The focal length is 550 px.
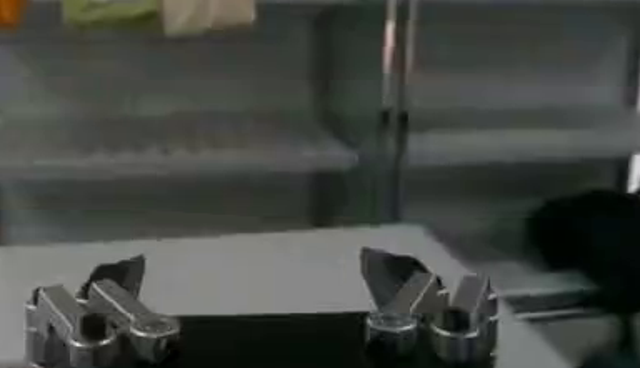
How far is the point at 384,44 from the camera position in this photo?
109.3 cm

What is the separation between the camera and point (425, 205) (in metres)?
1.761

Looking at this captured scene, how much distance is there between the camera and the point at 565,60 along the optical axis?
1737 mm

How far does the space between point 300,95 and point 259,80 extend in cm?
12.7

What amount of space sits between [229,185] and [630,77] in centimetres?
127.1

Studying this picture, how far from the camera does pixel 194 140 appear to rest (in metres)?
1.266

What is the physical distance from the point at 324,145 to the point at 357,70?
0.613ft

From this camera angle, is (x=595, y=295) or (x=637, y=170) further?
(x=637, y=170)

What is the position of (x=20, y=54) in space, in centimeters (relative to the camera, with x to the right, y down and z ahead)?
(-78.7, -34.1, 134.3)

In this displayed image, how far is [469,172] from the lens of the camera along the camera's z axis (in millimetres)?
1762

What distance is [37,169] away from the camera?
1.071 m

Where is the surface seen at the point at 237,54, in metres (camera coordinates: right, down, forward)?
(-0.228, -0.356, 1.484)

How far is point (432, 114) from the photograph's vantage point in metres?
1.622

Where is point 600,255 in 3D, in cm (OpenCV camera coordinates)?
(63.7, 16.1, 137.6)

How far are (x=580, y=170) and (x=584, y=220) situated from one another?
0.420 meters

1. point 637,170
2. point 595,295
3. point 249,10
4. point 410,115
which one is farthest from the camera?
point 637,170

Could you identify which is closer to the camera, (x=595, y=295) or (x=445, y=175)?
(x=595, y=295)

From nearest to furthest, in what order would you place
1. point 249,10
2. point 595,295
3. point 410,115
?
point 249,10, point 595,295, point 410,115

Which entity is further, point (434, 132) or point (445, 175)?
point (445, 175)

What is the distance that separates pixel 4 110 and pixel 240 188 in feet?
2.237

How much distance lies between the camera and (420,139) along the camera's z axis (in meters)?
1.381

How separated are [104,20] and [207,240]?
608mm

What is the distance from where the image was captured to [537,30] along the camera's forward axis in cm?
168.5
